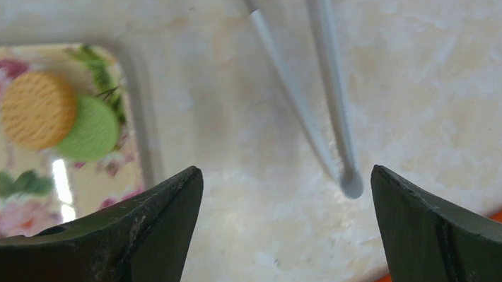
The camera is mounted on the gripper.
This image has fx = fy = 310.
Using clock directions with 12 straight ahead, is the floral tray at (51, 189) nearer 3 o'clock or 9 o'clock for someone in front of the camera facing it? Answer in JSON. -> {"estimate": "3 o'clock"}
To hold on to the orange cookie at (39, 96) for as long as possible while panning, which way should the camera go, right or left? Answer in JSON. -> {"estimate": "left"}
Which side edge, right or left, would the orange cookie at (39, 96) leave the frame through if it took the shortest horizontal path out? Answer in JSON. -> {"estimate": "left"}
